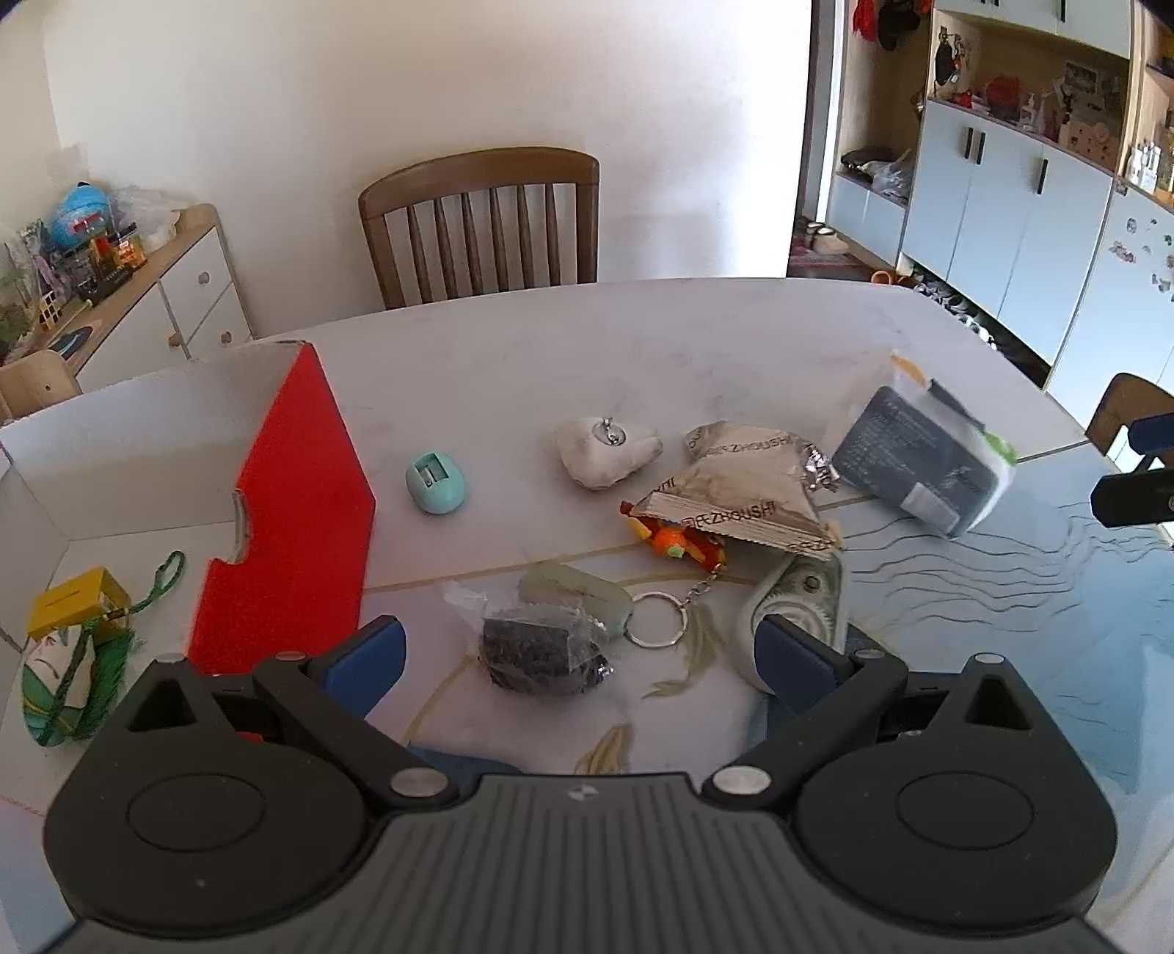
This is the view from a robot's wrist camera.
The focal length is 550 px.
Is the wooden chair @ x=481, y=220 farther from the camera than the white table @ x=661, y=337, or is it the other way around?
the wooden chair
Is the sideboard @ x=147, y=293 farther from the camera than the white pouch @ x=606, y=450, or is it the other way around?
the sideboard
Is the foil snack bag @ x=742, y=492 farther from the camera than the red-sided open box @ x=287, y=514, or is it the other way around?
the foil snack bag
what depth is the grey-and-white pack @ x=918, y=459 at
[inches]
10.4 in
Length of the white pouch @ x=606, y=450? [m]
0.053 m
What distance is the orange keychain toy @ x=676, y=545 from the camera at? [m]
0.252 m
